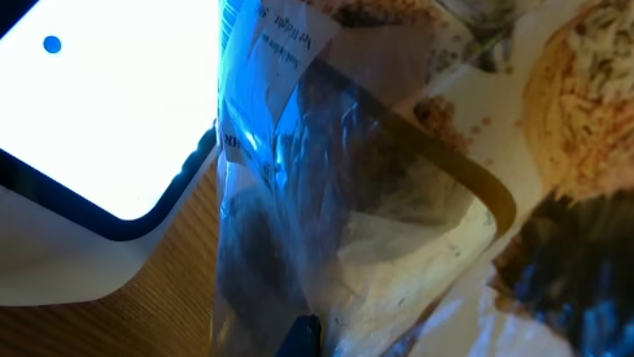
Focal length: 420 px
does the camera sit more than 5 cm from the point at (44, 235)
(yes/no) yes
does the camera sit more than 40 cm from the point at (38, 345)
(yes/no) no
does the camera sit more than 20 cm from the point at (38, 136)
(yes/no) no
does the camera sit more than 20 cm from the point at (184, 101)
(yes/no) no
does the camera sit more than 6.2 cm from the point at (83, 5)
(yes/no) yes
